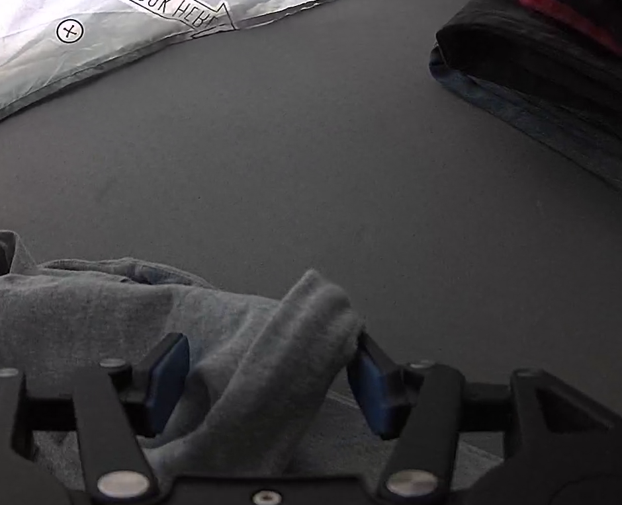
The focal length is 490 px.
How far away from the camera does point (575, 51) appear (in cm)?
27.6

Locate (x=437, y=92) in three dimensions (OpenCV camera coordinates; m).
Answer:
(0.117, -0.142, 0.423)

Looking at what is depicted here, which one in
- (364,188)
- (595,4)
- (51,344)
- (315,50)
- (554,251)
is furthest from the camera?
(315,50)

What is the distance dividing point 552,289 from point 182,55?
0.423 meters

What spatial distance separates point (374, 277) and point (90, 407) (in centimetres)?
23.2

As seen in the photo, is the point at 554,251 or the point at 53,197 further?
the point at 53,197

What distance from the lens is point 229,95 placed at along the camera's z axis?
0.429m

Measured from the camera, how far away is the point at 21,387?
79mm

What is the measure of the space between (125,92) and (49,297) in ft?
1.109

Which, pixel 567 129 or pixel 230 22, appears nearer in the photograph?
pixel 567 129

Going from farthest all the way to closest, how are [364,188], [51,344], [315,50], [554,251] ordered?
[315,50] → [364,188] → [554,251] → [51,344]

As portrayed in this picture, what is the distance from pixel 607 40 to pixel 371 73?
234 millimetres

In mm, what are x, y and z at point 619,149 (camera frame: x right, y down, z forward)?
(243, -75, 327)

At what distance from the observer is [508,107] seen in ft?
1.261

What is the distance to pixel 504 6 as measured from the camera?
0.317 meters

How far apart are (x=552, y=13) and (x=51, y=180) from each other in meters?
0.402

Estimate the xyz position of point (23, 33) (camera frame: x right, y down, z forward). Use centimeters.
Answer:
(-29.9, -22.8, 41.9)

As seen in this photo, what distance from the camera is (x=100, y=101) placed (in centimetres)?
43.9

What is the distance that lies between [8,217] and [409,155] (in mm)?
317

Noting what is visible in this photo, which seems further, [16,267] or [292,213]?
[292,213]

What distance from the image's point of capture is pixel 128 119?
0.415 meters

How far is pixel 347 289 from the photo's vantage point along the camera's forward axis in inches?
11.46

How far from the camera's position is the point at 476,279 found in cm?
29.2
